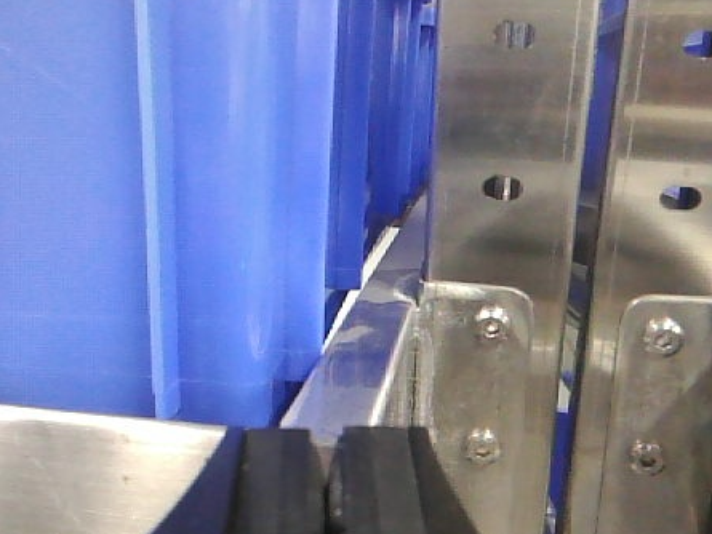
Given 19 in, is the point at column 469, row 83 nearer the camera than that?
yes
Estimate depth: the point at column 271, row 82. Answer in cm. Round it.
20 cm
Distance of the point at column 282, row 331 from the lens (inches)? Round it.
9 in
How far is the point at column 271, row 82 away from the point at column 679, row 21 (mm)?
134 mm
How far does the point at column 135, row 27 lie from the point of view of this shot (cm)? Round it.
18 cm
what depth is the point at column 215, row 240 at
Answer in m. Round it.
0.20 m
